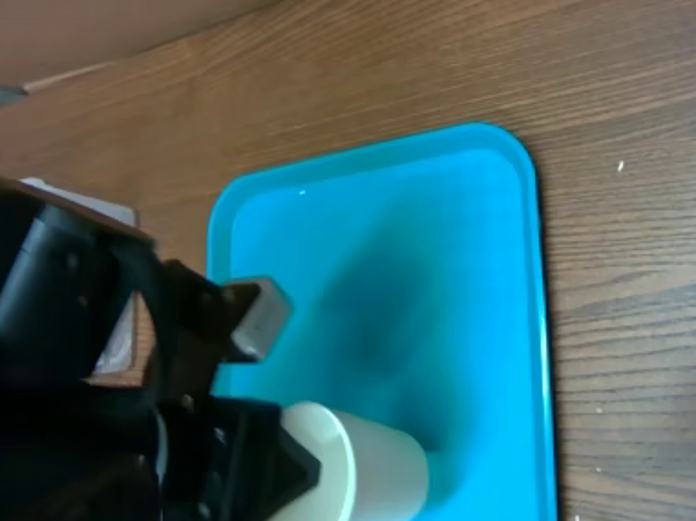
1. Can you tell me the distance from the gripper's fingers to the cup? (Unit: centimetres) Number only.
22.4
